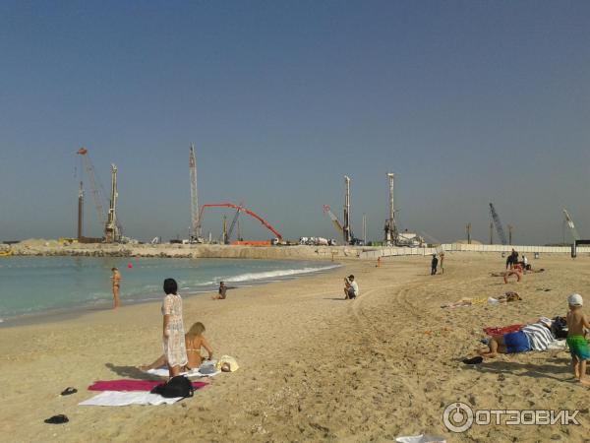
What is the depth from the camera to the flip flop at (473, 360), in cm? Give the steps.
Edges: (462, 362), (483, 358)
True size across the line of sight ≈ 32.3 cm
Size in the image = √((483 - 462)² + (362 - 358)²) = 21 px
Focal length ≈ 450 px
Distance = focal length × true size / size in the image = 450 × 32.3 / 21 = 692.1 cm
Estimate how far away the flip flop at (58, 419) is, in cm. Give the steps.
Edges: (44, 421), (68, 417)
True size across the line of sight ≈ 30.2 cm
Size in the image = √((68 - 44)² + (421 - 417)²) = 24 px
Distance = focal length × true size / size in the image = 450 × 30.2 / 24 = 566.2 cm
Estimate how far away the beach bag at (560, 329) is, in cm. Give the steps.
Edges: (559, 316), (559, 339)
True size across the line of sight ≈ 38.8 cm
Size in the image = 339 - 316 = 23 px
Distance = focal length × true size / size in the image = 450 × 38.8 / 23 = 759.1 cm
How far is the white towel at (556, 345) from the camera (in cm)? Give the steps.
Edges: (547, 346), (567, 346)
True size across the line of sight ≈ 31.8 cm
Size in the image = 567 - 547 = 20 px
Distance = focal length × true size / size in the image = 450 × 31.8 / 20 = 715.5 cm
